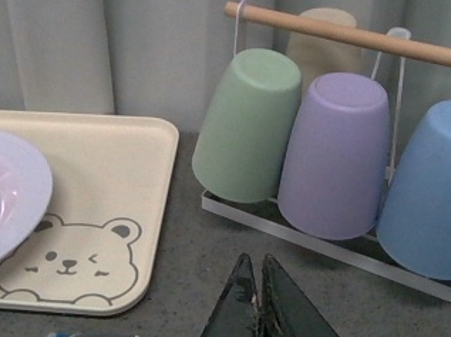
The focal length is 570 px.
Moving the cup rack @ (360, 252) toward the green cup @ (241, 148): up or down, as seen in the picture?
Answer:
Up
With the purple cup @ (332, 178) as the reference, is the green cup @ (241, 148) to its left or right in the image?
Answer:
Left
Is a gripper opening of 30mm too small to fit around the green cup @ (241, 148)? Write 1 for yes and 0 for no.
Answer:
1
